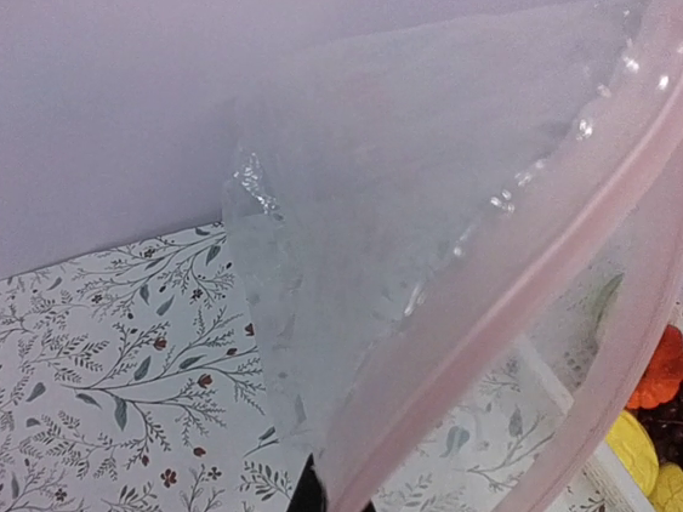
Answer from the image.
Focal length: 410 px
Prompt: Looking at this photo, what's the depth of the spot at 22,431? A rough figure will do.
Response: 34 cm

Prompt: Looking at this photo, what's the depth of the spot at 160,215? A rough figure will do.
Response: 52 cm

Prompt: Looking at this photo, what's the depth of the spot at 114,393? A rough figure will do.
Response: 38 cm

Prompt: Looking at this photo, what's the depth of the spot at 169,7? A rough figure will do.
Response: 34 cm

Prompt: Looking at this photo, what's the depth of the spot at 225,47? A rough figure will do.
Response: 39 cm

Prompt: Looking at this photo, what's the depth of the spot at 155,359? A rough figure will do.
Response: 40 cm

